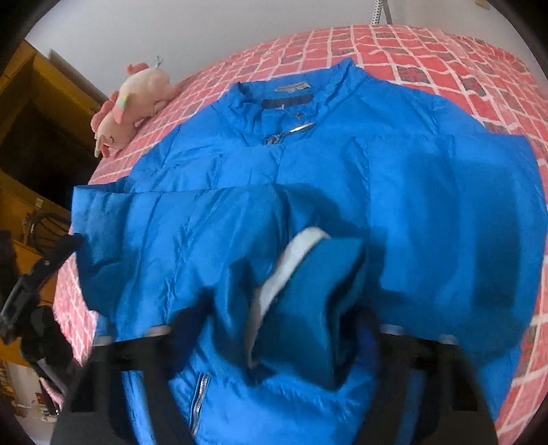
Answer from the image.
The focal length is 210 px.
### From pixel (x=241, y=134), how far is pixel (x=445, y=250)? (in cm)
21.5

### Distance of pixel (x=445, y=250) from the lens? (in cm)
9.7

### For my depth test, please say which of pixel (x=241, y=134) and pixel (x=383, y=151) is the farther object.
pixel (x=241, y=134)

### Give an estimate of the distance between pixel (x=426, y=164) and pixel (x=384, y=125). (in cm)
5.4

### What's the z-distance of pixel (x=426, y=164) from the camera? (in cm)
11.3

